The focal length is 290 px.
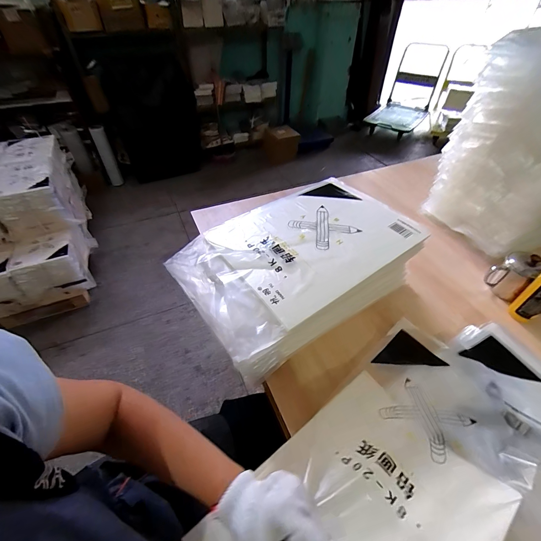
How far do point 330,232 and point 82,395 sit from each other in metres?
0.467

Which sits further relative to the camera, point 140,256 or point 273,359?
point 140,256

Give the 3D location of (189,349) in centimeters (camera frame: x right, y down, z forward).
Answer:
(-40.3, 39.4, 144.8)

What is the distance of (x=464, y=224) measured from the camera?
32.79 inches

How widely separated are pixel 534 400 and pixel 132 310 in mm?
1613

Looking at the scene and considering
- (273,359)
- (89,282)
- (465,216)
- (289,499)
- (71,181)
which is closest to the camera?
(289,499)

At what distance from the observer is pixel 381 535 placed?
31.7cm

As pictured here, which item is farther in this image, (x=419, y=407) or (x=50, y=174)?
(x=50, y=174)

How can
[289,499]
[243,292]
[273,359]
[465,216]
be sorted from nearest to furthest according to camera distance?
[289,499] < [243,292] < [273,359] < [465,216]

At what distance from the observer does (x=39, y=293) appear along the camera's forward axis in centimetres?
140.2

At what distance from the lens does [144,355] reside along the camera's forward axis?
4.683ft

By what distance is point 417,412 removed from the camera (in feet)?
1.507

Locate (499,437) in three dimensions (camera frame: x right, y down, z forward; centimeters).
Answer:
(35.4, 25.8, 44.7)

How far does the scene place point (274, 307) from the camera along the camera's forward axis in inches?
17.84

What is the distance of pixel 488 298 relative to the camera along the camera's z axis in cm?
70.1

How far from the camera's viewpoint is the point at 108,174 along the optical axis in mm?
2292

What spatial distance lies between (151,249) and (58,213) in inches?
20.85

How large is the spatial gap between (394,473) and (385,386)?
154mm

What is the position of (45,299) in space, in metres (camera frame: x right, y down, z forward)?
(-1.120, 0.146, 1.438)

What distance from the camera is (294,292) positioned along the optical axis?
47.1 centimetres

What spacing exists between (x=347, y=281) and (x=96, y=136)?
7.801ft

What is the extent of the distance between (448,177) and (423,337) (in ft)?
1.689

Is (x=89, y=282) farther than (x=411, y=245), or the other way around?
(x=89, y=282)
